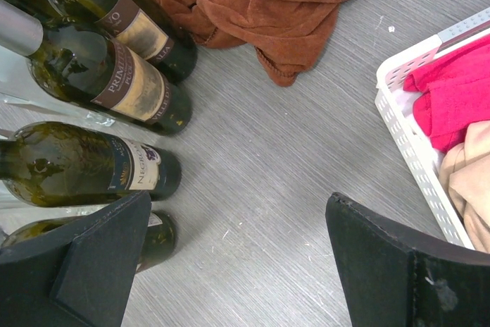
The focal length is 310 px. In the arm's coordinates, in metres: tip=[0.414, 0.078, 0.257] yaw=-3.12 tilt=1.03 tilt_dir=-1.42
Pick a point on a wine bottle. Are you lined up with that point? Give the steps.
Wine bottle: pixel (158, 246)
Where the gripper would land if lowered straight down: (280, 203)
Offset right in the image ≈ -0.142 m
Offset up in the image ≈ -0.051 m
Image right, in the arm's axes = (cos(yaw), sin(yaw)) = (cos(-3.12), sin(-3.12)) = (-1.000, -0.022)
Image up, in the arm's axes = (-sin(yaw), cos(yaw)) = (0.022, -1.000)
Move = offset right × image right + offset up × image up = -0.142 × (-1.000, -0.022) + (-0.051) × (0.022, -1.000) = (0.141, 0.054) m
Goal = tip + move = (0.414, 0.078) + (0.141, 0.054) = (0.555, 0.132) m
Distance to move = √(0.141² + 0.054²) = 0.151 m
Lined up (within 0.02 m)? 0.151 ≥ 0.02, so no
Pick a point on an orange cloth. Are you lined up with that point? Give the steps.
Orange cloth: pixel (281, 20)
Where the gripper would land if lowered straight down: (280, 203)
Offset right in the image ≈ 0.010 m
Offset up in the image ≈ 0.223 m
Image right, in the arm's axes = (cos(yaw), sin(yaw)) = (cos(-3.12), sin(-3.12)) = (-1.000, -0.022)
Image up, in the arm's axes = (-sin(yaw), cos(yaw)) = (0.022, -1.000)
Move = offset right × image right + offset up × image up = 0.010 × (-1.000, -0.022) + 0.223 × (0.022, -1.000) = (-0.005, -0.223) m
Goal = tip + move = (0.414, 0.078) + (-0.005, -0.223) = (0.409, -0.145) m
Distance to move = √((-0.005)² + (-0.223)²) = 0.223 m
Lined up (within 0.02 m)? 0.223 ≥ 0.02, so no
